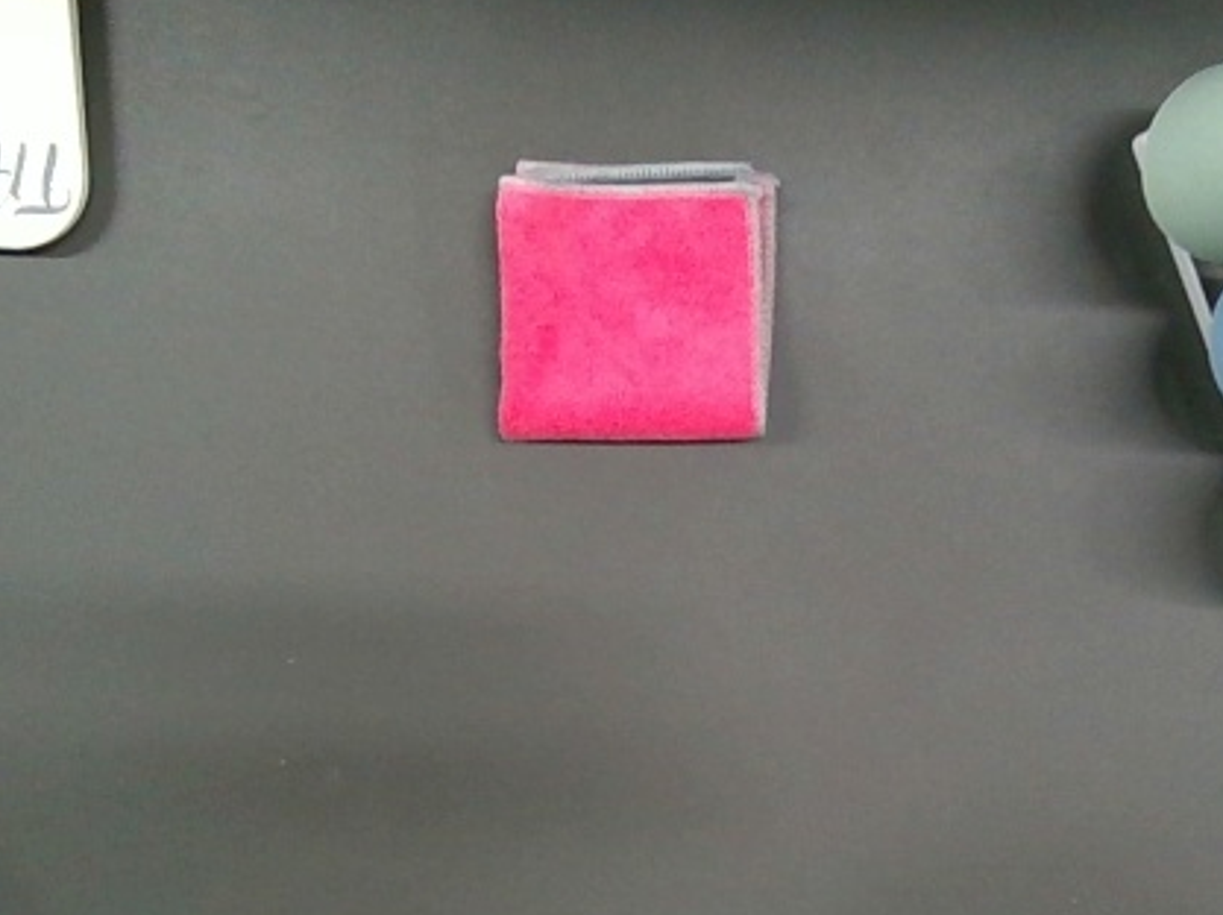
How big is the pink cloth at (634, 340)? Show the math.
Real span ≈ 12.1 cm
Edges: (634, 165), (634, 441)
Span in the image = 441 - 165 = 276 px
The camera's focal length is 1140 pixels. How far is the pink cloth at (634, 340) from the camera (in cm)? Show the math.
Distance = focal length * real span / span in the image = 1140 * 12.1 / 276 = 50.0 cm
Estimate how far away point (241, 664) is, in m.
0.557
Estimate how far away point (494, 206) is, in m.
0.510
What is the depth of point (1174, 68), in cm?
49.5
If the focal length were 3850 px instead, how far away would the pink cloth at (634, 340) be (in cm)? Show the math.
Distance = focal length * real span / span in the image = 3850 * 12.1 / 276 = 168.8 cm
